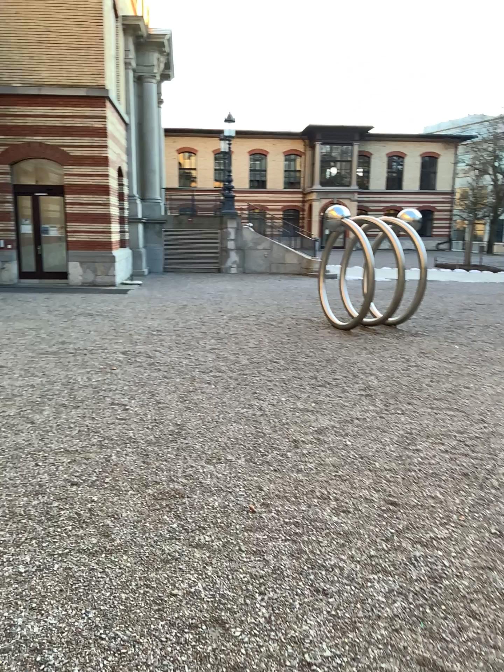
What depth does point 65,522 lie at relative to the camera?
3.12 m

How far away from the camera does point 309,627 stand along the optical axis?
2.38 meters

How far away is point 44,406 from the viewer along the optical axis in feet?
16.3

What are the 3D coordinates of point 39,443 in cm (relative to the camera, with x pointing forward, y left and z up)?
(420, 159, -87)

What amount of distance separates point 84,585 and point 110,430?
78.4 inches

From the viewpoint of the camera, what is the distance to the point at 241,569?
2746mm

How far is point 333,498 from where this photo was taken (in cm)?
351

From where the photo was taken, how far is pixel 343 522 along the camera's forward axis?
3.23 m

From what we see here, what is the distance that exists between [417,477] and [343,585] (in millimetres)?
1394

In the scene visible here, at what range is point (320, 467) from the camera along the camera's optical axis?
3967 millimetres

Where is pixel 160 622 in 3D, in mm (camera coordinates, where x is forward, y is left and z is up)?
(2377, 387, -1252)

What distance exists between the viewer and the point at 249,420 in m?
4.82

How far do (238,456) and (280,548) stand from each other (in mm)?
1207

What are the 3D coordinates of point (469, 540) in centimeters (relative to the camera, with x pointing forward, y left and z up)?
(307, -121, -117)

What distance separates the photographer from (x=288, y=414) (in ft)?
16.3

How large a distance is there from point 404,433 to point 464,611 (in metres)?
2.22

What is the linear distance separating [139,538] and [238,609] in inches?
30.1
